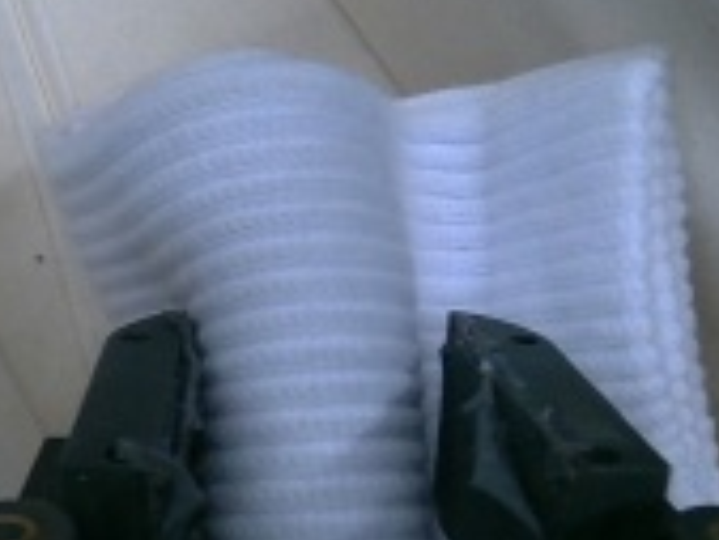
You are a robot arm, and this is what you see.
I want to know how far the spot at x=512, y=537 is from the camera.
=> 8.0 cm
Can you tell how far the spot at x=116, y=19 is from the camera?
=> 20.1 cm
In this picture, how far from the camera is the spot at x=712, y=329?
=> 11.1 cm
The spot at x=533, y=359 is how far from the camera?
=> 9.3 cm
